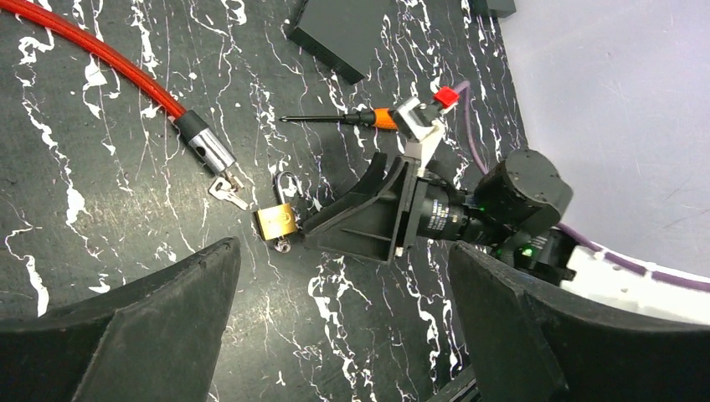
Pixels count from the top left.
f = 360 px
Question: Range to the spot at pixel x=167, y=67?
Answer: around 33.5 cm

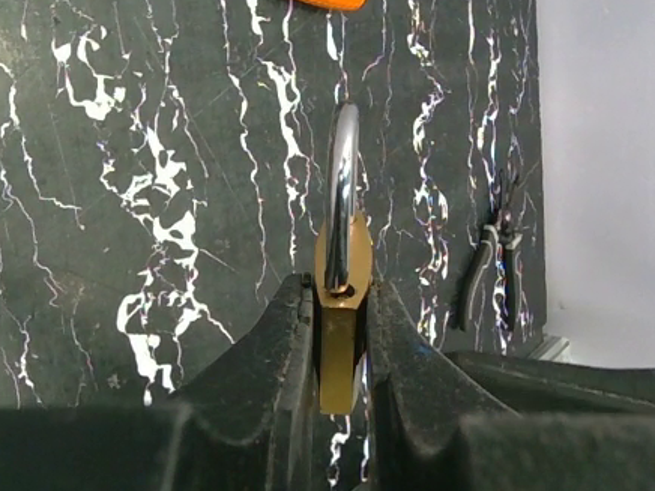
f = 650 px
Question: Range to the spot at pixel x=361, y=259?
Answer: around 14.5 cm

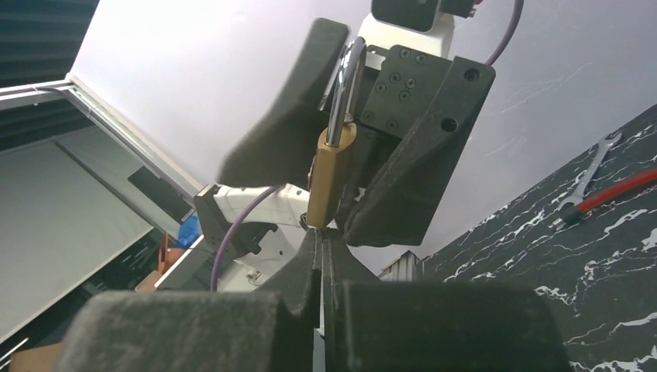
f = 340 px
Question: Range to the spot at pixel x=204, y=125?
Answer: around 82.9 cm

